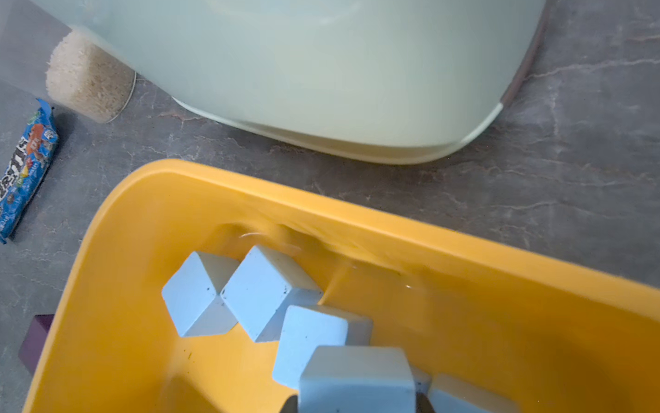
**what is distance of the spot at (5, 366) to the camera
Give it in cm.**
It's about 28.8 cm away.

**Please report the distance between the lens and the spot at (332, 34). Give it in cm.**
I'd say 7.8 cm.

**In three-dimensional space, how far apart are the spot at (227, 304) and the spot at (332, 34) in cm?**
Estimated: 11.6 cm.

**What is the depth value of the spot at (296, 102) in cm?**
About 12.3 cm from the camera.

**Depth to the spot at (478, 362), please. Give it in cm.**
11.7 cm, roughly.

